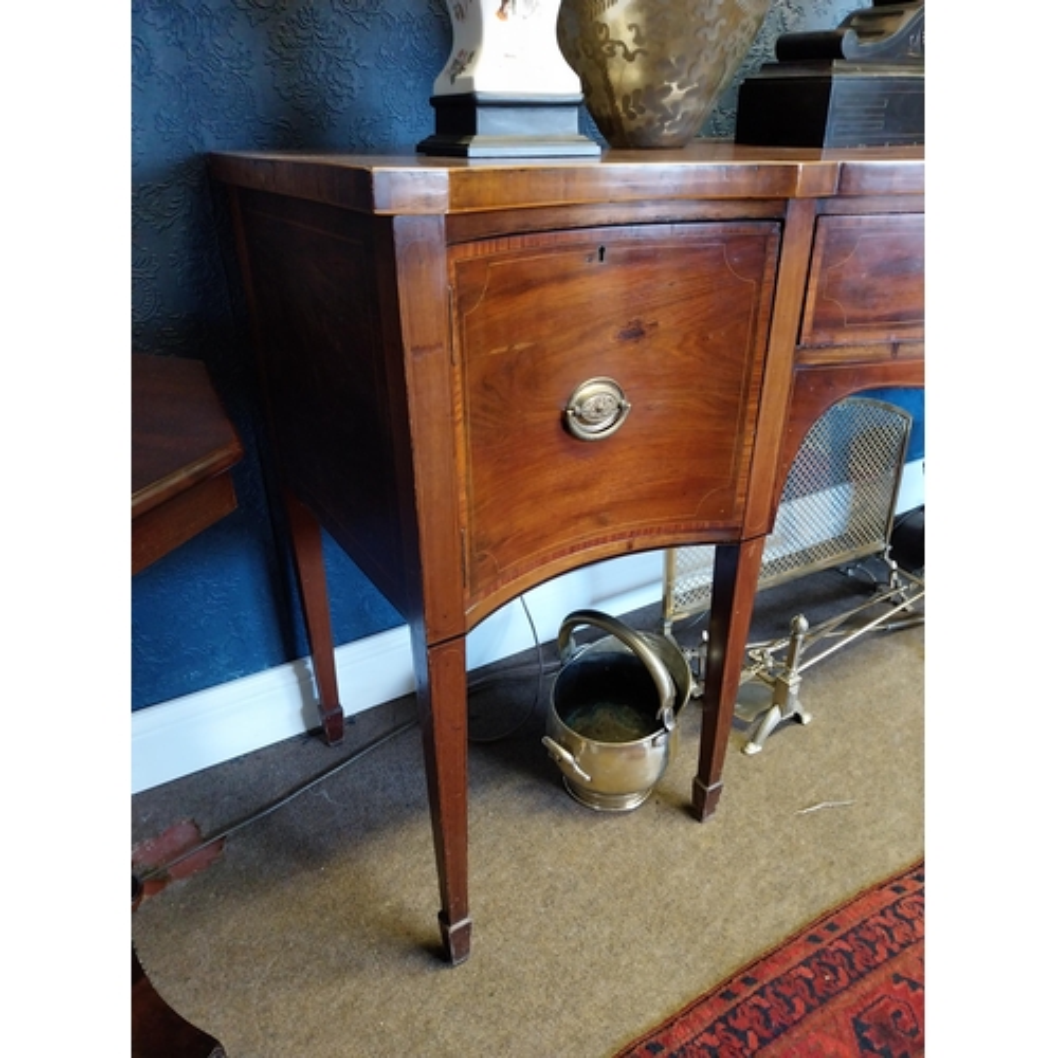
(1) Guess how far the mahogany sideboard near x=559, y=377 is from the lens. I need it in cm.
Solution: 160
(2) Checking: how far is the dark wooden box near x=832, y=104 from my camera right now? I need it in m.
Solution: 1.85
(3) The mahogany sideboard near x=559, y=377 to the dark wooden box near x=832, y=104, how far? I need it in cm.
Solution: 69
